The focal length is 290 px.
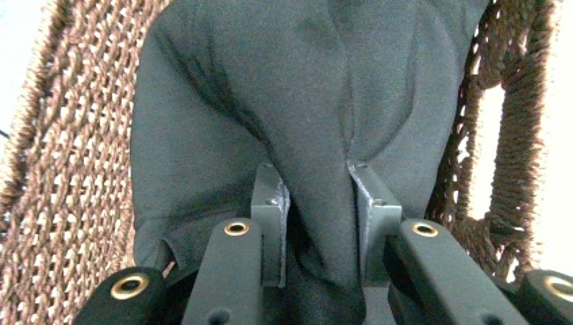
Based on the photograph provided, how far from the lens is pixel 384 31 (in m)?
0.093

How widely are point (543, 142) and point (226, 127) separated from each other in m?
0.135

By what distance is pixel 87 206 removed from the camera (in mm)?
215

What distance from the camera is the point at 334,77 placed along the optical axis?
80 millimetres

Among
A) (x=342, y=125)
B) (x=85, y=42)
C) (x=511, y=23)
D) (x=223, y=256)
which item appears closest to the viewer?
(x=223, y=256)

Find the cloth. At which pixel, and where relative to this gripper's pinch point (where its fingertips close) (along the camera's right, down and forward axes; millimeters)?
[284, 87], offset (-10, -28, -34)

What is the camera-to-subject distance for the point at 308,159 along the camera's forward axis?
0.265 feet

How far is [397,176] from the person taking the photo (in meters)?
0.100

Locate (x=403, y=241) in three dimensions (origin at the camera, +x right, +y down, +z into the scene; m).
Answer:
(0.027, 0.018, 0.069)

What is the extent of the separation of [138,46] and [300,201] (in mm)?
228

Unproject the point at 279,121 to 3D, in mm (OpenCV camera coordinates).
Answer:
(-2, -11, 81)

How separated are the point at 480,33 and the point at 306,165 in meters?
0.175

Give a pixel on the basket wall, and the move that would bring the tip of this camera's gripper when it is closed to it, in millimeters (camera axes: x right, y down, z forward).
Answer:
(61, 168), offset (-154, -4, 73)

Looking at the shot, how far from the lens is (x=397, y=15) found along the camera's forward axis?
9.3 centimetres

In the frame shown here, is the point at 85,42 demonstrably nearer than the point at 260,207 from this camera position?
No

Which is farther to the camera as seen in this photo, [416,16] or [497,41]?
[497,41]

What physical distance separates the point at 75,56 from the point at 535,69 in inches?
9.95

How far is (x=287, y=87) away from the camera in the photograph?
3.11 inches

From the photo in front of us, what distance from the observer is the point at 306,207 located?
0.271 ft
